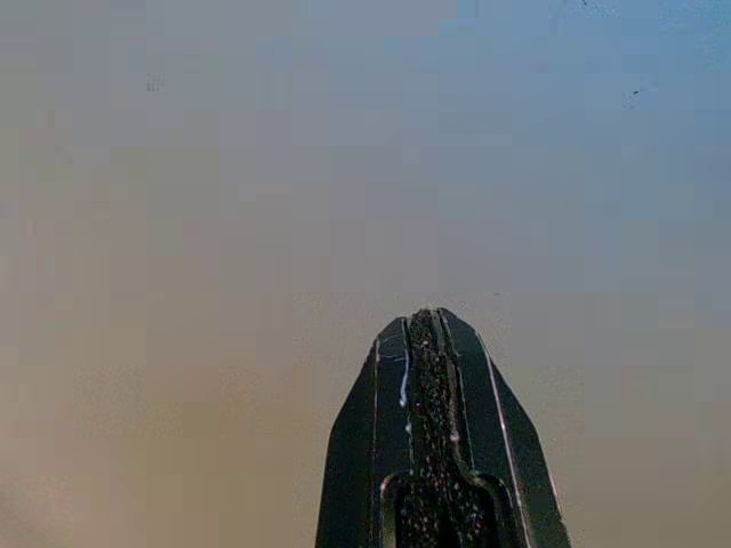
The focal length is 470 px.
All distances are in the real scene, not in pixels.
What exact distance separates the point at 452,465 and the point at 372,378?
0.067ft

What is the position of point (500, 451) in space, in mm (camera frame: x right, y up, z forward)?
(20, -26, 69)

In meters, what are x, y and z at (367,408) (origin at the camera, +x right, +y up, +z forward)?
(0.000, -0.022, 0.076)

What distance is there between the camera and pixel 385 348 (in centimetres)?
8.5

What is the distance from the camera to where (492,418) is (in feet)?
0.241

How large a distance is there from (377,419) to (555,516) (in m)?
0.028

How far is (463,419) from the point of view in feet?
0.236

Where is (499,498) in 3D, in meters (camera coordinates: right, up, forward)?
(0.018, -0.030, 0.063)

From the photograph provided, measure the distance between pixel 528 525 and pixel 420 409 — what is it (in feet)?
0.071

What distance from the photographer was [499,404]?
0.076m

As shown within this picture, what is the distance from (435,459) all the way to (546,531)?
0.056ft

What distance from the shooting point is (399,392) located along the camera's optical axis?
77mm

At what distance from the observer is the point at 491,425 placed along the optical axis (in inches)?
2.84

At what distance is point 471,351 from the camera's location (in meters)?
0.085

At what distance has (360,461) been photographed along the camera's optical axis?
69mm

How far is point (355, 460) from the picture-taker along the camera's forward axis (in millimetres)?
70
